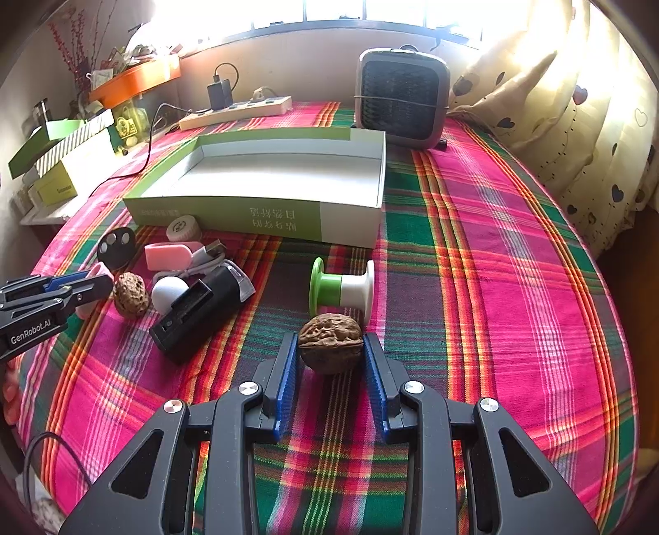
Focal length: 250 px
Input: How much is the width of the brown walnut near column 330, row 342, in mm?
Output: approx. 29 mm
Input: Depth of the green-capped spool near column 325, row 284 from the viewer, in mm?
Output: approx. 125 mm
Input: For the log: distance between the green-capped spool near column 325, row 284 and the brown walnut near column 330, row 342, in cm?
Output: approx. 3.0 cm
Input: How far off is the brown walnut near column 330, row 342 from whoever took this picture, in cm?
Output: approx. 10.7 cm
